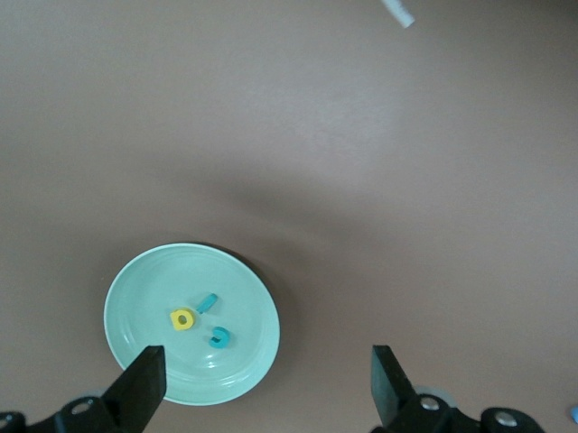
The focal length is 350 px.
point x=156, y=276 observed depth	398 mm
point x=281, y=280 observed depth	401 mm
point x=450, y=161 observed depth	365 mm
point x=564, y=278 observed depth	386 mm
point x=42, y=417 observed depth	454 mm
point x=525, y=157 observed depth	361 mm
